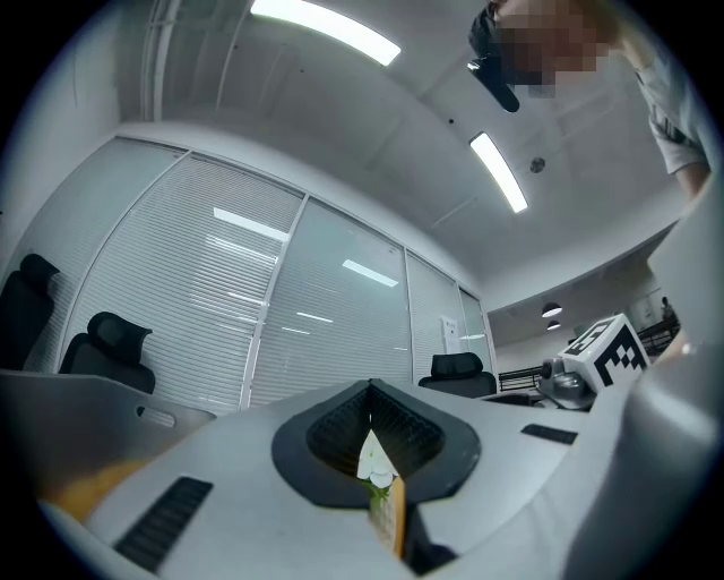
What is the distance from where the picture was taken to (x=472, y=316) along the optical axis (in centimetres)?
224.1

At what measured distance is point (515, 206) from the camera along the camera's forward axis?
1513 mm

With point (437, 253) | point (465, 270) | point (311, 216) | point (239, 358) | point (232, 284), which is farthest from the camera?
point (465, 270)

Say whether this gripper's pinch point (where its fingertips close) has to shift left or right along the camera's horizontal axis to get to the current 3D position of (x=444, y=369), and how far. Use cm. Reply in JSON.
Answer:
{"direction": "right", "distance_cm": 49.1}

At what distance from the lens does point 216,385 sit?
21.64 inches

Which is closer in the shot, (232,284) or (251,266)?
(232,284)

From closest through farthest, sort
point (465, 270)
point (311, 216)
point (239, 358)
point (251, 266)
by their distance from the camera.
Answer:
point (239, 358) → point (251, 266) → point (311, 216) → point (465, 270)

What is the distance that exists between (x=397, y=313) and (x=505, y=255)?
281.3 centimetres

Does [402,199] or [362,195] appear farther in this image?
[402,199]

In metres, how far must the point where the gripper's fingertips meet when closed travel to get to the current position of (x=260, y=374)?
0.82

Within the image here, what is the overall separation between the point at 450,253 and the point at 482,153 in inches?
62.75

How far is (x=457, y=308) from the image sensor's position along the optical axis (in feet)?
6.55

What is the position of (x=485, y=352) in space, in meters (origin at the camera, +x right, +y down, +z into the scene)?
(1.791, 0.878, 2.174)

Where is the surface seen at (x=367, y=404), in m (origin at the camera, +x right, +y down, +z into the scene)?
(0.001, 0.073, 0.101)

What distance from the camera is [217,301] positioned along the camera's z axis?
67.0 cm

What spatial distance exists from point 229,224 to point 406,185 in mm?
2259

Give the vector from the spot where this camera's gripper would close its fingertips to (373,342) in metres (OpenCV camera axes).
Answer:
(0.046, 0.267, 0.990)

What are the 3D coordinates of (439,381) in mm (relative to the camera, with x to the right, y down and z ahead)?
(458, 542, 949)

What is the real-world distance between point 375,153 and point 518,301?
122.50 inches

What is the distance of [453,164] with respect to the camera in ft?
6.05

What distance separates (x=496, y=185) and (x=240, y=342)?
339.9 centimetres

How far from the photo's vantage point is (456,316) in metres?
1.91

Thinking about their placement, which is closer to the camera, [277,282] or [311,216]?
[277,282]

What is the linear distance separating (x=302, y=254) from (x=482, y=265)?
10.838ft

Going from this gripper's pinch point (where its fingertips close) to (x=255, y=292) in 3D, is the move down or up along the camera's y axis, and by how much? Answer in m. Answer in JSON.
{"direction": "up", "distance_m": 0.060}

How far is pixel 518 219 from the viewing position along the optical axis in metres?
2.32

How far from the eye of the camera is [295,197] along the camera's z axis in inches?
46.00
